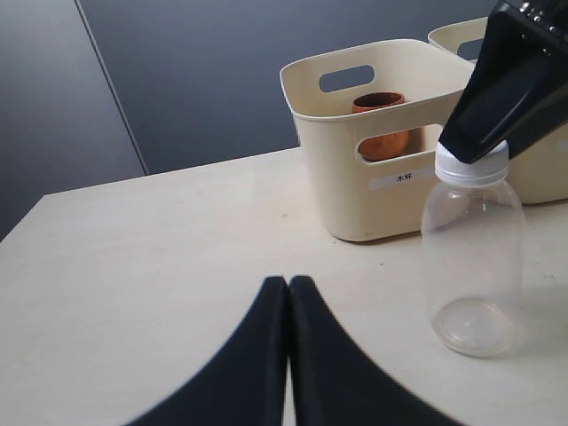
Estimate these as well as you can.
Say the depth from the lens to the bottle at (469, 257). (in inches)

11.7 inches.

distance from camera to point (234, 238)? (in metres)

0.530 metres.

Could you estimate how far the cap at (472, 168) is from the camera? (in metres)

0.269 metres.

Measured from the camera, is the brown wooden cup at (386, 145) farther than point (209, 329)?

Yes.

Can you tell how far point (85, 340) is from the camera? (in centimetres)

42.4 centimetres.

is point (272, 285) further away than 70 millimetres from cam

Yes.

